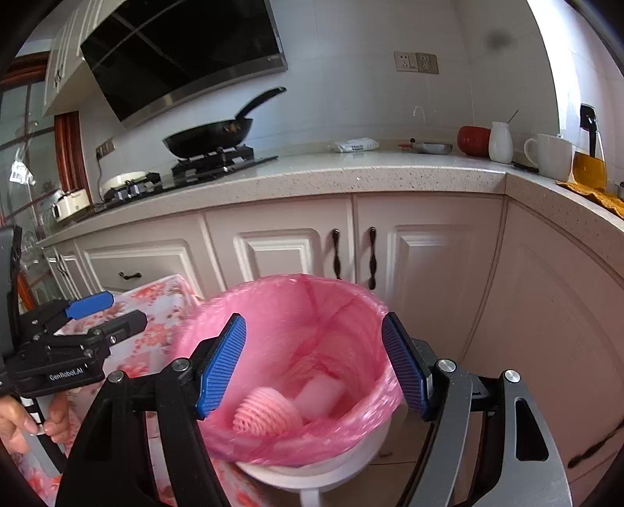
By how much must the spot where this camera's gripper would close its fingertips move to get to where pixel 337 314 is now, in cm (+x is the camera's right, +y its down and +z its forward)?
(3.1, 4.2, 19.5)

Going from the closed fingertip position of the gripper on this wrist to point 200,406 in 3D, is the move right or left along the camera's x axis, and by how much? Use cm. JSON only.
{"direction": "left", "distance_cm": 3.8}

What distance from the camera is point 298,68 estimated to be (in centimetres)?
72.4

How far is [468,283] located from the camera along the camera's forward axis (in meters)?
0.427

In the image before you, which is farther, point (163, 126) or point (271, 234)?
point (163, 126)

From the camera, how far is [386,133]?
2.633 feet

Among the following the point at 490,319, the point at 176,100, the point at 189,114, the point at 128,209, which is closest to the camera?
the point at 490,319

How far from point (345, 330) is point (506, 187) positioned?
1.172ft

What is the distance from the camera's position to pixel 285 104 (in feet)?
2.642

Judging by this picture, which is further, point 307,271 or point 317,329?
point 307,271

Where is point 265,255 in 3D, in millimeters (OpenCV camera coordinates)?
(-97, -5, 471)

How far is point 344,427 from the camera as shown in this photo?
13.6 cm

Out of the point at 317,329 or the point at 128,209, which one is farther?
the point at 128,209

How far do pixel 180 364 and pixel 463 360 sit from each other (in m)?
0.694

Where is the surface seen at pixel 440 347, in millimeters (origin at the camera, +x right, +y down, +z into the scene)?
(323, 229, 522)

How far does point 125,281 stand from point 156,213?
1.250ft

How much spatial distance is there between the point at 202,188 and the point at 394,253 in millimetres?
371

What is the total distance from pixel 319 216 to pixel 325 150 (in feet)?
1.854

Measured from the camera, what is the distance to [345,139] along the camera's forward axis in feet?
2.769

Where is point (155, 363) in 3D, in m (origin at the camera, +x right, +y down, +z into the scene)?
(-0.244, 0.162, 0.285)

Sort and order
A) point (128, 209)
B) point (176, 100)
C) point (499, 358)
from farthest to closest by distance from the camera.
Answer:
1. point (176, 100)
2. point (128, 209)
3. point (499, 358)

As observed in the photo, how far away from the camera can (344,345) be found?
336 millimetres

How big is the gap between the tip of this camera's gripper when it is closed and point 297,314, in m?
0.231

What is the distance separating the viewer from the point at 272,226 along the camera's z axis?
0.437 metres

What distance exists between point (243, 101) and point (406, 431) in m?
1.403

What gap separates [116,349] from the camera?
303 millimetres

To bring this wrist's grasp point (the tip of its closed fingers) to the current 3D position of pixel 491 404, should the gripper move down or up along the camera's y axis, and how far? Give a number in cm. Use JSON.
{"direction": "down", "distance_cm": 1.6}
